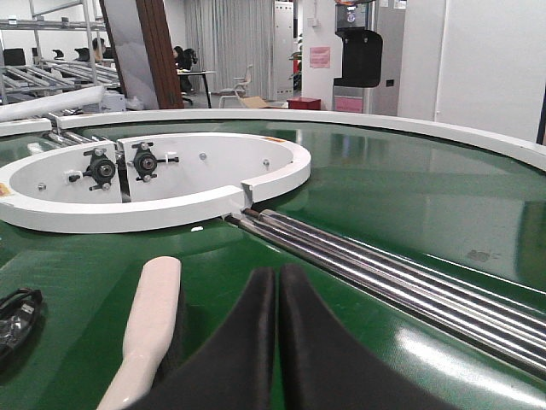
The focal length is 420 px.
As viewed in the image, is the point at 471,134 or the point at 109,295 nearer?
the point at 109,295

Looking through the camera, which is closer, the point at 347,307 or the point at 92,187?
the point at 347,307

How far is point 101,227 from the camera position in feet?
2.000

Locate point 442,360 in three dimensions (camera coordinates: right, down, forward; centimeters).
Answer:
(14.1, 14.2, 36.1)

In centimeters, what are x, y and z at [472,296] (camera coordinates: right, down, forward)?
(20.8, 11.1, 45.1)

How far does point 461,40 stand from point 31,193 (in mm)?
3185

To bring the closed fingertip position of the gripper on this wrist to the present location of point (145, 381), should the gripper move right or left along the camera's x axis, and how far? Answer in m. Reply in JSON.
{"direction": "left", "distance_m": 0.079}

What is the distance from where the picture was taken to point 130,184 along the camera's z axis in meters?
1.106

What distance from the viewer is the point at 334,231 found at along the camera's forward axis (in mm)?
626

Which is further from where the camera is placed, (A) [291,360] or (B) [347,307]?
(B) [347,307]

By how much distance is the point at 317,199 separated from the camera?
0.763 metres

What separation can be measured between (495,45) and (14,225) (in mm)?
3253

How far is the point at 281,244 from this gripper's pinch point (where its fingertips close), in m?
0.466

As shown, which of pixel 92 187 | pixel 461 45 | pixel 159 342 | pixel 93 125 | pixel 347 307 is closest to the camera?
pixel 159 342

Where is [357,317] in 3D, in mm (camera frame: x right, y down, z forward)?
(82, 124, 422)

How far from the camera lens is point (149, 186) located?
1135mm

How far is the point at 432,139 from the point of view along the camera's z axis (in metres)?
1.227

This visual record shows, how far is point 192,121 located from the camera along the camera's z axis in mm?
1671

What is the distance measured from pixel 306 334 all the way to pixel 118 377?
22.4cm

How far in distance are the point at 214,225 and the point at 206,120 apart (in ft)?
3.604

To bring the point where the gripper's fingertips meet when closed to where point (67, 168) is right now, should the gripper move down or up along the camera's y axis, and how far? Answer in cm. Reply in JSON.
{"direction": "up", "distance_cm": 8.3}

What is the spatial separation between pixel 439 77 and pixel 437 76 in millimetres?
21

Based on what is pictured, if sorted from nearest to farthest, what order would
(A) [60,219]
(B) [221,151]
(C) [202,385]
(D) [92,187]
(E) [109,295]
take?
(C) [202,385], (E) [109,295], (A) [60,219], (D) [92,187], (B) [221,151]

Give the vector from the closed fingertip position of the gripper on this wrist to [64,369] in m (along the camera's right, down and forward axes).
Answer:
(-0.178, 0.120, 0.242)

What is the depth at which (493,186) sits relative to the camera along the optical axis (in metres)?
0.807

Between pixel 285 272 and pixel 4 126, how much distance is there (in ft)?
4.961

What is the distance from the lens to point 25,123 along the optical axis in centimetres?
138.3
